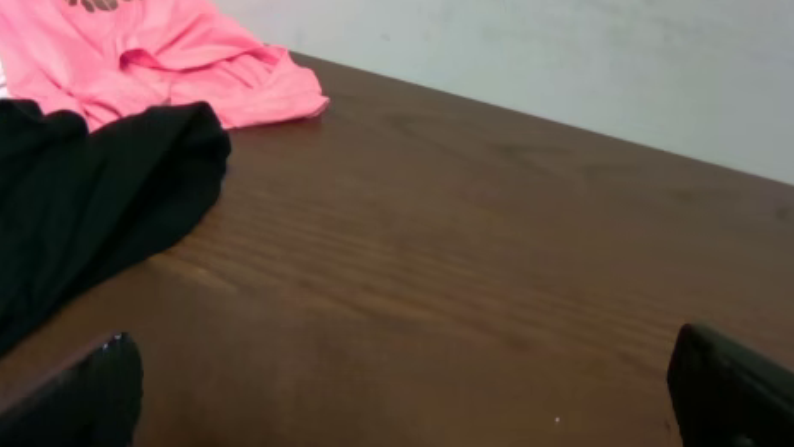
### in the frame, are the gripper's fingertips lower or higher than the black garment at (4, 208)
In the frame, the gripper's fingertips appear lower than the black garment at (4, 208).

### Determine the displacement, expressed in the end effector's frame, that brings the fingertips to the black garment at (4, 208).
Go 17.9 centimeters to the left, 5.9 centimeters down and 14.6 centimeters forward.

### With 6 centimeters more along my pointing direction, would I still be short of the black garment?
yes

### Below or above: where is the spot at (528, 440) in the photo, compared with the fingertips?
The spot at (528, 440) appears below the fingertips in the photo.

